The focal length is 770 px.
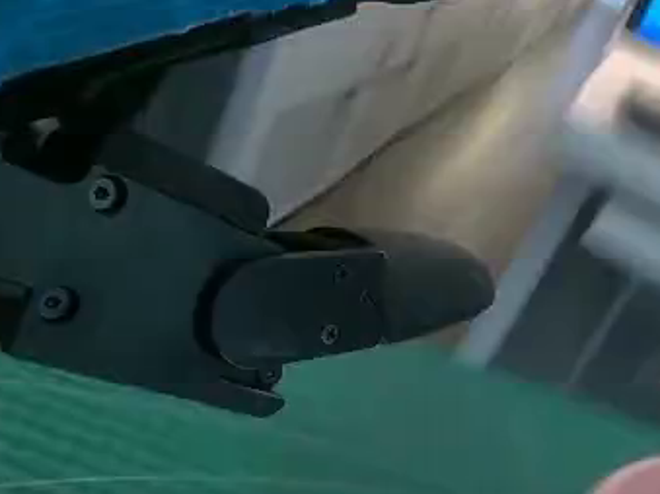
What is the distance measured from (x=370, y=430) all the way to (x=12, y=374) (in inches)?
6.51

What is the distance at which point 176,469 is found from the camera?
12.70 inches

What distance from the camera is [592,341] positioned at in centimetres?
115.8

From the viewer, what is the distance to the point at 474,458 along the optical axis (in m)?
0.397

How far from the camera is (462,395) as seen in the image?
43.8cm

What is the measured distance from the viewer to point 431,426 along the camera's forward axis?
0.404 meters

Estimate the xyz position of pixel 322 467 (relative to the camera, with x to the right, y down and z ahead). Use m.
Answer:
(-0.003, 0.099, 0.353)

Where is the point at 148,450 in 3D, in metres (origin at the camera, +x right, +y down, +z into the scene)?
(-0.073, 0.083, 0.325)

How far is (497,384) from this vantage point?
46.2 cm

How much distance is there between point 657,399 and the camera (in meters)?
1.207

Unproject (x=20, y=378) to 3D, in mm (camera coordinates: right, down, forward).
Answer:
(-126, 53, 330)

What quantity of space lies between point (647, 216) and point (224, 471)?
0.751m

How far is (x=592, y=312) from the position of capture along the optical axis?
3.705 ft

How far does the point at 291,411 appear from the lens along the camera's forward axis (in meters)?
0.375
